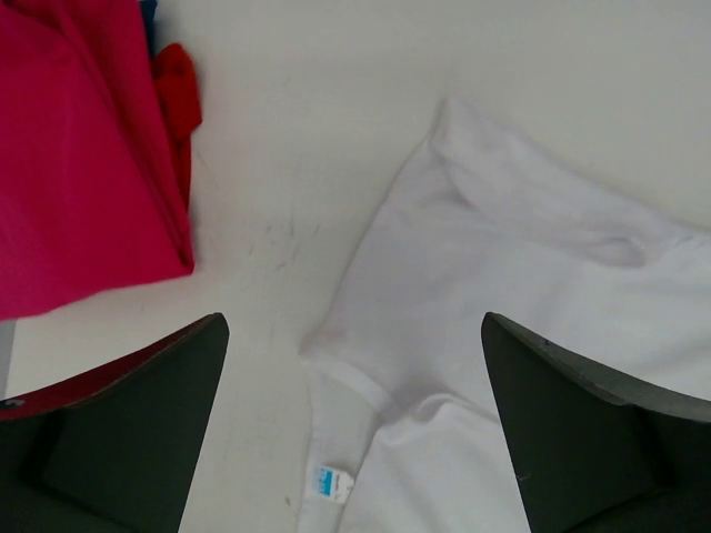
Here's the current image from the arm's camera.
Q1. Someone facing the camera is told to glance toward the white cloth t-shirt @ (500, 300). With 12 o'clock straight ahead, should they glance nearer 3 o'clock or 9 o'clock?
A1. 9 o'clock

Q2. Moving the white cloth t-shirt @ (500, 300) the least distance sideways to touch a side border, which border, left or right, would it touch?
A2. right

